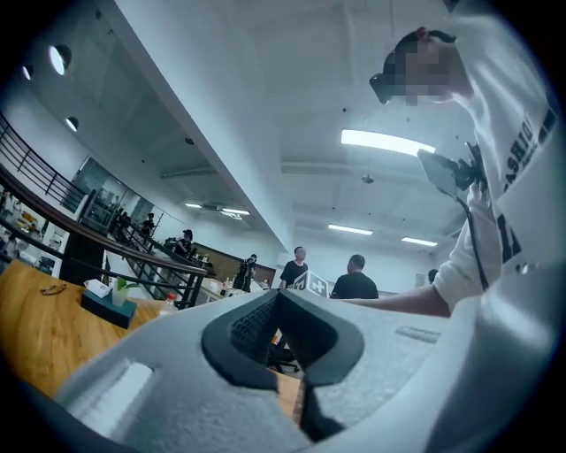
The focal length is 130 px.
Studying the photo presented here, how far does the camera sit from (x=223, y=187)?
4.384 meters

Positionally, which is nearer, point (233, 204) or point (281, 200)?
point (281, 200)

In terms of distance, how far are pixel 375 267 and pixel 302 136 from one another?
15.537 ft

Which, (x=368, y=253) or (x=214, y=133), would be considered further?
(x=368, y=253)

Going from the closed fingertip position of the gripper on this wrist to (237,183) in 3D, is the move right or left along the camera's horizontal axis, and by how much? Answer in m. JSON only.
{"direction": "left", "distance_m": 0.587}

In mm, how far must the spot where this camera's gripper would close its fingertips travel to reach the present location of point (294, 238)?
5065

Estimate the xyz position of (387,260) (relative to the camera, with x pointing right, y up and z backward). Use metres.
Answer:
(3.904, -1.310, -4.044)

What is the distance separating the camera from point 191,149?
316.2cm

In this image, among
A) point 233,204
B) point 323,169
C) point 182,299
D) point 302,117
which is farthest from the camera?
point 233,204

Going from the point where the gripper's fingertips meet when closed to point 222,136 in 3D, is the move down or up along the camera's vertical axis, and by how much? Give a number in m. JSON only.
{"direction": "up", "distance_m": 1.043}

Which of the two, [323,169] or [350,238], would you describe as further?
[350,238]

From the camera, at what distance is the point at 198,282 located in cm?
135.4

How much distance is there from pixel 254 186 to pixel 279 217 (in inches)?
55.54

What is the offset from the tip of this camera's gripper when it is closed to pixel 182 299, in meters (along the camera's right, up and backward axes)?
(-1.230, -0.877, -1.202)

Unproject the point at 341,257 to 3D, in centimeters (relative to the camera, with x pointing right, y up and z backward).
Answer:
(218.1, -119.0, -447.8)

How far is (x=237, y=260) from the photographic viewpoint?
5.397 metres

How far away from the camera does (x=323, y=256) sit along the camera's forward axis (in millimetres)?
4648

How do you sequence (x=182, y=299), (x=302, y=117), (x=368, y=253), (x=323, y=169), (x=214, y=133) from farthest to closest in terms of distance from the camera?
(x=368, y=253) > (x=323, y=169) > (x=302, y=117) > (x=182, y=299) > (x=214, y=133)

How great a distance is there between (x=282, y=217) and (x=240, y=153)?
87.21 inches

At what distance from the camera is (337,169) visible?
2.553 meters

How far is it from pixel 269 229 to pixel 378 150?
2782 millimetres

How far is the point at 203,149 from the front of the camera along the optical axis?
3.995 feet

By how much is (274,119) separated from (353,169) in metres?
1.813

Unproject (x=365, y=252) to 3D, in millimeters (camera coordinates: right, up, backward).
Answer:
(3085, -1015, -4346)

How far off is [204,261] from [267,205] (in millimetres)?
4915

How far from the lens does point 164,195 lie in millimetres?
4808

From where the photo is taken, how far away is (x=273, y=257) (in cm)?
509.6
